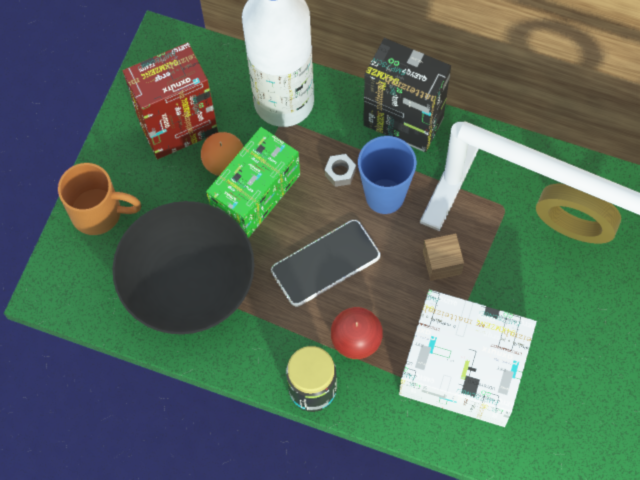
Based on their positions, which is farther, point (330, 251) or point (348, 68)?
point (348, 68)

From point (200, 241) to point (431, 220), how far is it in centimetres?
32.3

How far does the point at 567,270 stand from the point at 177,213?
0.544m

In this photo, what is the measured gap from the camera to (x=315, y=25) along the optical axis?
2254mm

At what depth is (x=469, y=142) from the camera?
175.9 cm

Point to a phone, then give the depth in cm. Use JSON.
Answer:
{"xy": [325, 263], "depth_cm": 186.6}

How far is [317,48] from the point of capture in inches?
91.51

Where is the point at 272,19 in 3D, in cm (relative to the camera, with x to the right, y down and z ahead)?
(-6.0, -28.0, 171.1)

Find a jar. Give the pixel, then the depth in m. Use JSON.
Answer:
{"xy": [311, 379], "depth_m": 1.707}

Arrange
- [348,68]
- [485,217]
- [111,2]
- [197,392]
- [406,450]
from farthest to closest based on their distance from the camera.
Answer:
[111,2], [197,392], [348,68], [485,217], [406,450]

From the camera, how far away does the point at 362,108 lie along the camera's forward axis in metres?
1.962

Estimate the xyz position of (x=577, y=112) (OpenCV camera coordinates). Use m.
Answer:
(0.421, -0.209, 2.206)

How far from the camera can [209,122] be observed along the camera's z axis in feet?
6.270

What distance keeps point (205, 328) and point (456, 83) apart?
722 millimetres

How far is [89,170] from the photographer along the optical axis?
1860mm

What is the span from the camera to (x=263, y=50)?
175.4 cm

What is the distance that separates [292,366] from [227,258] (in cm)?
22.3

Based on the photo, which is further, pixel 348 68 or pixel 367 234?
pixel 348 68

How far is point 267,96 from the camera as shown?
6.151 feet
